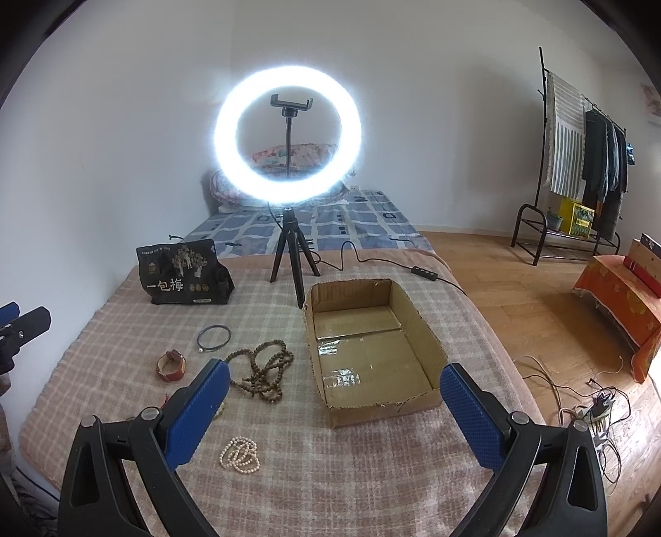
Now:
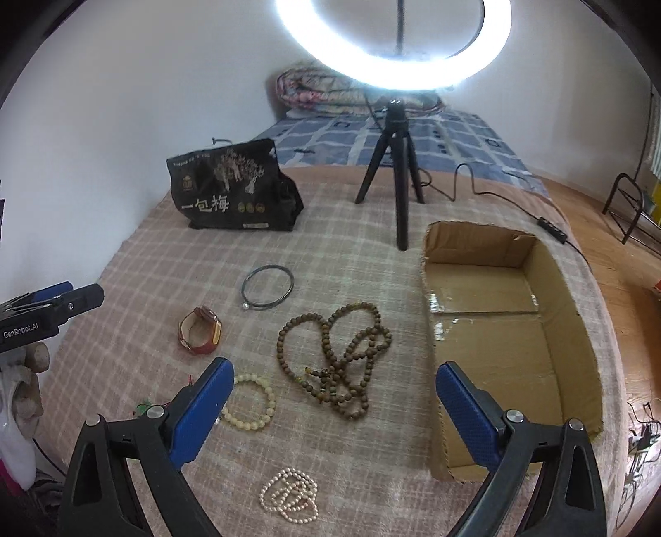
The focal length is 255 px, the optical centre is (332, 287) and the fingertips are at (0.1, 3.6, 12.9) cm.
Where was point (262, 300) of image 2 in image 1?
[211, 345]
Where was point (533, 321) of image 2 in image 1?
[397, 334]
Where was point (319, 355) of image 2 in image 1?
[249, 371]
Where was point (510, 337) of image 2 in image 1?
[379, 345]
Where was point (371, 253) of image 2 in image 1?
[280, 312]
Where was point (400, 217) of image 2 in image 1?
[298, 287]
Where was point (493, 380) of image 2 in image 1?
[367, 371]
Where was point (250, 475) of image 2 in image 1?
[212, 447]
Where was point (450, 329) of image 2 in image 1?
[331, 347]
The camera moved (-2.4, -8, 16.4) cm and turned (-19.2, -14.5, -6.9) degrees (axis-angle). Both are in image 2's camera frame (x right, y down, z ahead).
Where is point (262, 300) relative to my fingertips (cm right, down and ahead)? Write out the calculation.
Match in image 1: (211, 345)
Lens distortion: too large to triangulate
Depth ≈ 30.4 cm
Right of the camera ≈ -8.6 cm
Down from the camera ≈ 1.6 cm
From the fingertips = (right, down, depth) − fingertips = (-8.6, 1.6, 30.4) − (0.1, 3.6, 12.9) = (-8.7, -2.0, 17.5) cm
If I closed now, would that point be between the fingertips? no
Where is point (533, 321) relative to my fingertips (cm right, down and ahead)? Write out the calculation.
Match in image 1: (397, 334)
Lens distortion: too large to triangulate
Depth ≈ 23.3 cm
Right of the camera ≈ 24.2 cm
Down from the camera ≈ 4.1 cm
From the fingertips = (right, down, depth) − fingertips = (24.2, 4.1, 23.3) − (0.1, 3.6, 12.9) = (24.1, 0.5, 10.4) cm
If I closed now, would that point be between the fingertips? no
